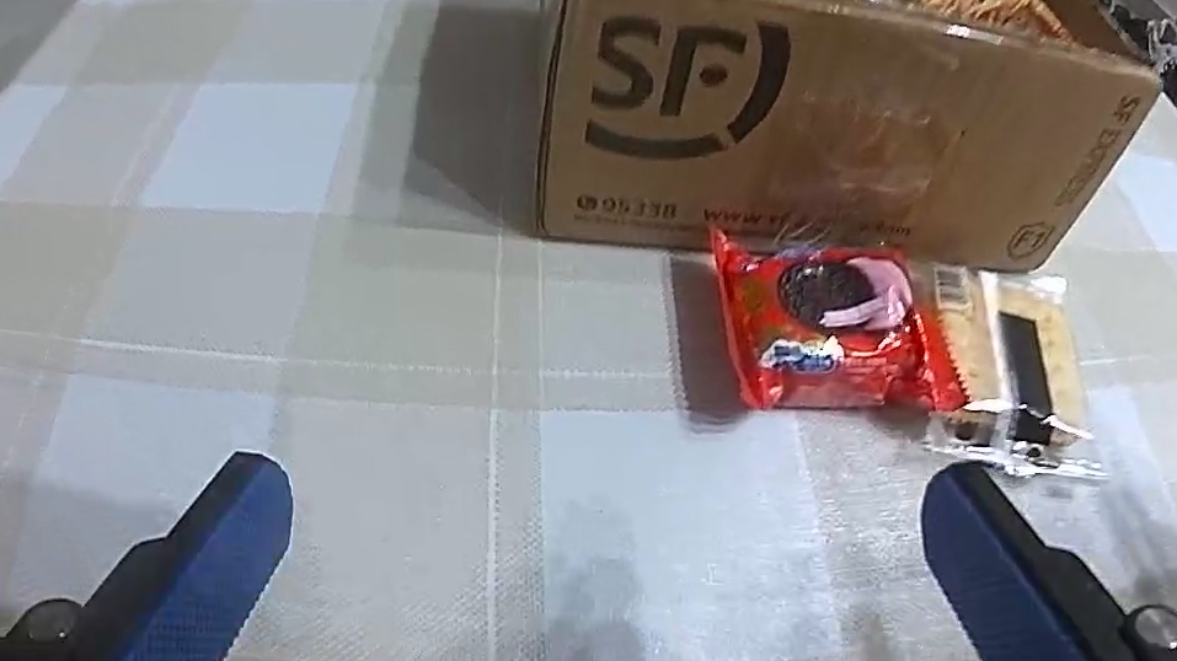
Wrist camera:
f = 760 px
[request] Would the red cookie pack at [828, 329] be on the right or left hand side of a person facing the camera head-on?
[reply] left
[request] In a left-to-right scan of the image, is the red cookie pack met before or after the midpoint?
[reply] after
